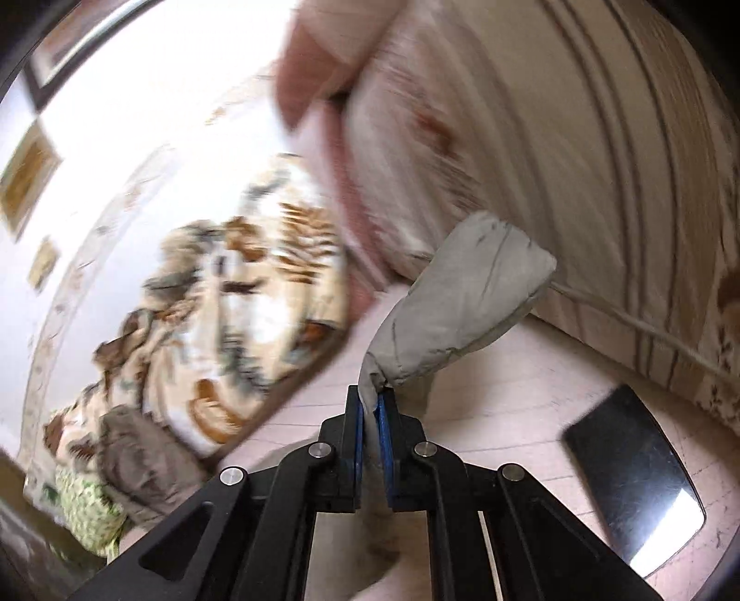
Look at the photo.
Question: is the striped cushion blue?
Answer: No, its stripes are beige and brown.

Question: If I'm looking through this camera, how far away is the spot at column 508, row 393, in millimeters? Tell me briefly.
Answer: 243 millimeters.

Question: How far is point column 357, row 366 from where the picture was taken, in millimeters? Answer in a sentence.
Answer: The camera is 418 millimeters from point column 357, row 366.

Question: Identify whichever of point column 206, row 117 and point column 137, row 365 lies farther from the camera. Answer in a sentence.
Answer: Point column 206, row 117 is further.

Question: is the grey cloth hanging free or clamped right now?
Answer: It's clamped between the gripper's jaws.

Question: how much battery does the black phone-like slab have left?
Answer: Can't tell from a photo.

